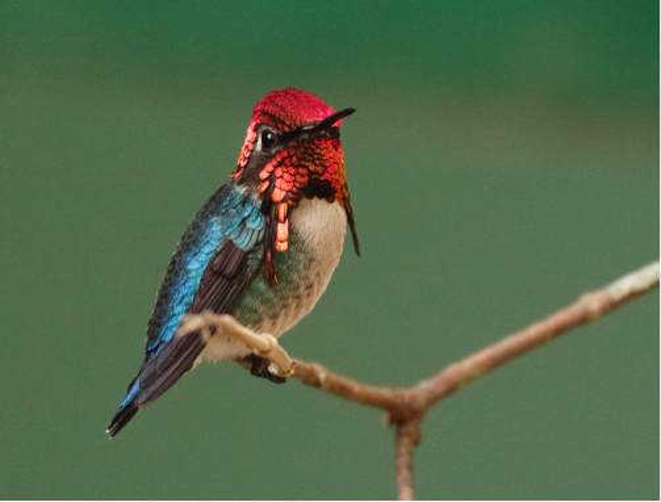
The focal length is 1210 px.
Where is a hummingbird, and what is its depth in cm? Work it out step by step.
Location: (254, 246)
Opposite edges: (112, 435), (346, 109)
Span in pixels = √((346 - 112)² + (435 - 109)²) = 401 px
Real span ≈ 5.0 cm
Distance from the camera = focal length · real span / span in pixels = 1210 · 5.0 / 401 = 15.1 cm
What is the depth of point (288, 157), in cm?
14.9
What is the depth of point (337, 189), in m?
0.154
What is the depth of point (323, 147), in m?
0.149
